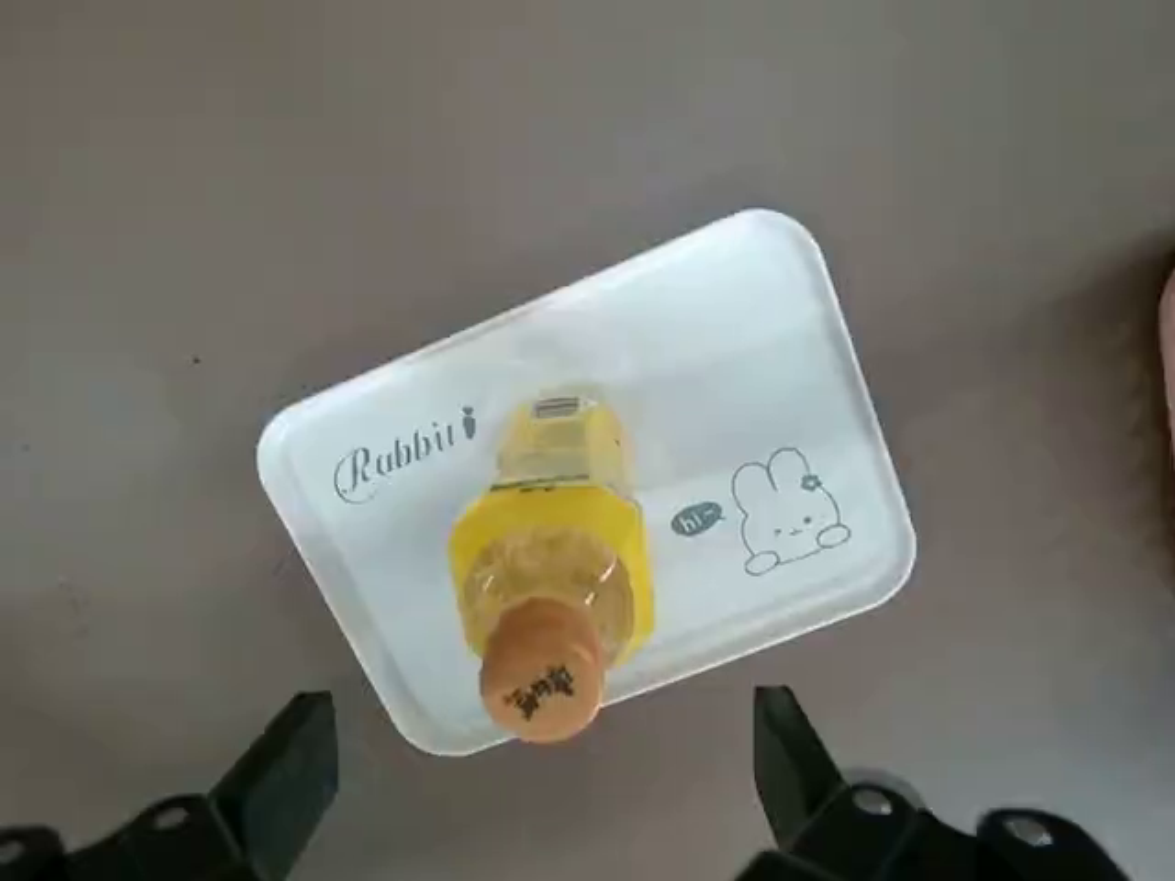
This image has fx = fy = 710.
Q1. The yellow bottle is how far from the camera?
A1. 0.187 m

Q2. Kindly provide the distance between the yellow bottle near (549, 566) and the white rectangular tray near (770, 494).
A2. 0.220 m

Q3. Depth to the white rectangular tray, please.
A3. 0.380 m

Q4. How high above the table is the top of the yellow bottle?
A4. 0.218 m

